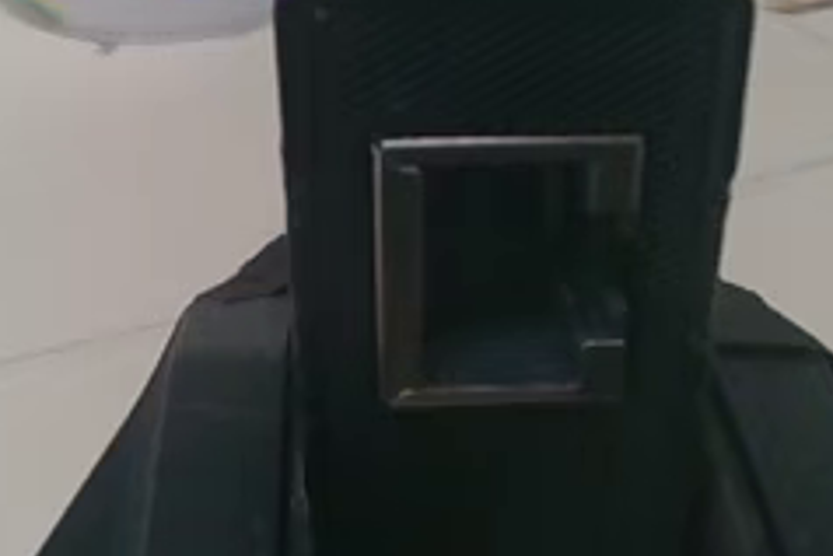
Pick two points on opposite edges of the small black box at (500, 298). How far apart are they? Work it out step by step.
Physical size: about 2.0 cm
Edges: (299, 298), (708, 298)
Size in the image = 708 - 299 = 409 px
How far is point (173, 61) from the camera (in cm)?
28.8
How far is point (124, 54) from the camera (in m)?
0.292
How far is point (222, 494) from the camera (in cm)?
6.5
